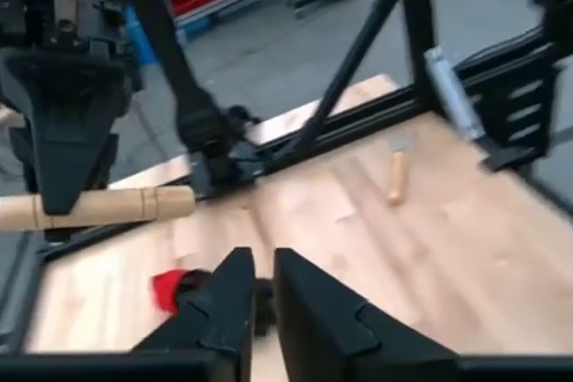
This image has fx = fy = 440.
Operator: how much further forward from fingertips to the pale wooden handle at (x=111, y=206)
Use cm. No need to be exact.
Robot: 9 centimeters
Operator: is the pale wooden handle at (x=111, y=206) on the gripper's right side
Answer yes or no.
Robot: no
